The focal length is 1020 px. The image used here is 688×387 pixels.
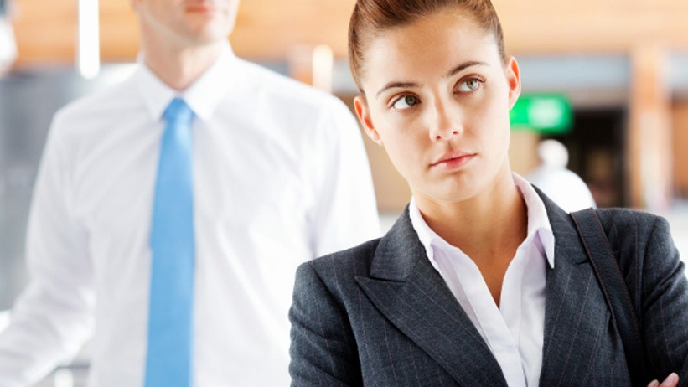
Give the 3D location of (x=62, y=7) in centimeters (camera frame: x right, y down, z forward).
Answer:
(-261, -173, 961)

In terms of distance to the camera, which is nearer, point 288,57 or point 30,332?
point 30,332

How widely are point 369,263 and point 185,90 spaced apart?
838 millimetres

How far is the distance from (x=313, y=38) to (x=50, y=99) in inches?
91.7

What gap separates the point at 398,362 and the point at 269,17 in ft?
27.0

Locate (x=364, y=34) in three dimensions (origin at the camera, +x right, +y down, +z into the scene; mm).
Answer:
(26, -208, 1337)

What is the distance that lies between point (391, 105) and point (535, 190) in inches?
11.4

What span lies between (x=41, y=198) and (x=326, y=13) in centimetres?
722

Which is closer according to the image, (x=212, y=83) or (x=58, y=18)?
(x=212, y=83)

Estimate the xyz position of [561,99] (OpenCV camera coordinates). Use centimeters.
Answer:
(197, -86, 920)

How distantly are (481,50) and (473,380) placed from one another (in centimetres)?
42

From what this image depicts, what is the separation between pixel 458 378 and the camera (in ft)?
4.17

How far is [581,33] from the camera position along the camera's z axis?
8.99 m

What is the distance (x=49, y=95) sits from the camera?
861 cm

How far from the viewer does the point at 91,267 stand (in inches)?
87.5

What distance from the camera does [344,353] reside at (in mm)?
1371

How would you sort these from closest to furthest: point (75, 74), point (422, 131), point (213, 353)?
1. point (422, 131)
2. point (213, 353)
3. point (75, 74)

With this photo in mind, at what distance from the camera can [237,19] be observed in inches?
367

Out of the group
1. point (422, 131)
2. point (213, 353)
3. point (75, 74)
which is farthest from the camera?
point (75, 74)

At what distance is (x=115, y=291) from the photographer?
2.06m

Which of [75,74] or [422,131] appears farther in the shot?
[75,74]

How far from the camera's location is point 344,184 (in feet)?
6.60

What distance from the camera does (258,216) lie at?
2006mm
